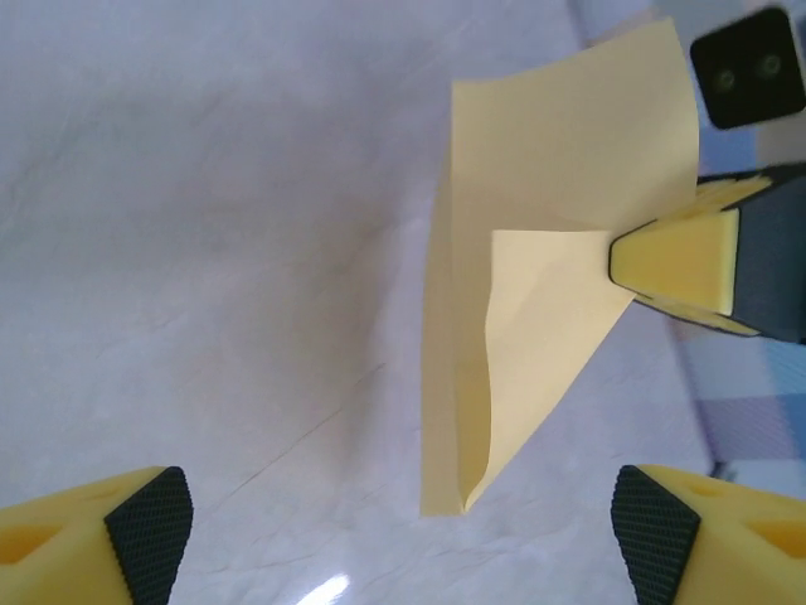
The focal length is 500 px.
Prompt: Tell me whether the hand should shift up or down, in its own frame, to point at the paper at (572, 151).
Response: Up

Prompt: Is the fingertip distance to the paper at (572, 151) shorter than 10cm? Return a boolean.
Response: False

